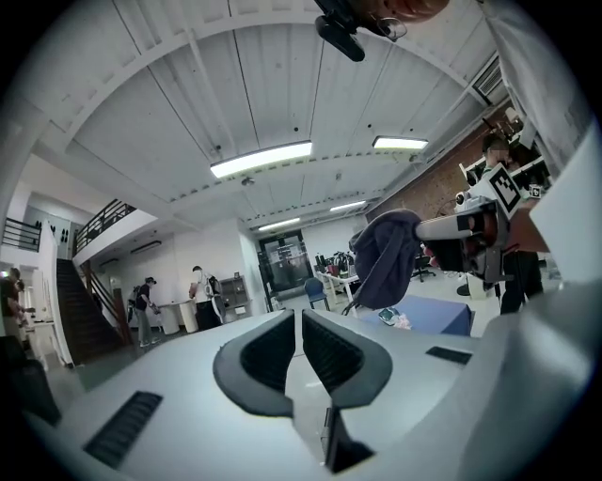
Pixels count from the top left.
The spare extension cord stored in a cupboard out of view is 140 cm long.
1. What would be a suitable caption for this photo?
A fisheye view of a busy indoor workspace with a staircase, several people and ceiling lights.
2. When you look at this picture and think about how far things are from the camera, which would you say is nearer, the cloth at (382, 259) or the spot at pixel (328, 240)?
cloth at (382, 259)
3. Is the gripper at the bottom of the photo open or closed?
The gripper is open, with a gap between its two dark jaws.
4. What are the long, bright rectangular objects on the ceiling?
They are ceiling lights.
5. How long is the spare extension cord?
The spare extension cord is 140 cm long.
